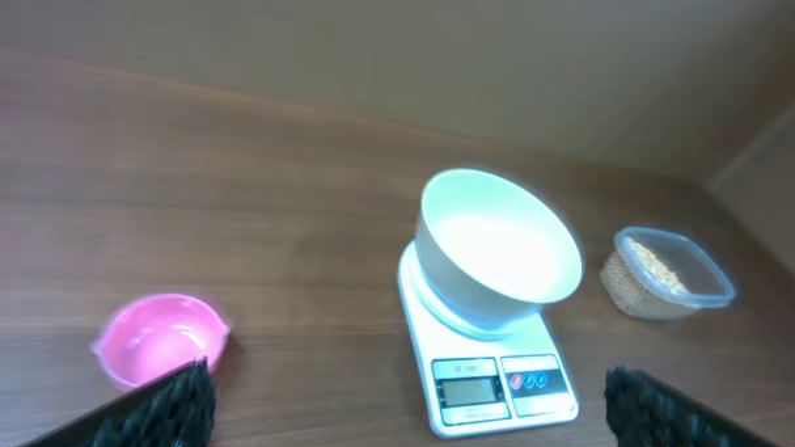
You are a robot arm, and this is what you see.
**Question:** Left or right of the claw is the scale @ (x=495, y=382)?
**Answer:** Right!

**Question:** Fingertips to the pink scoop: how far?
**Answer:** I'd put it at 29 centimetres.

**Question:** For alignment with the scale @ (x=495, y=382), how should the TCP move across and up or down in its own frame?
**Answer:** Shift 7 centimetres to the right and 21 centimetres down.

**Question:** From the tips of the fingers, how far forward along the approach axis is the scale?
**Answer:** Close to 21 centimetres.

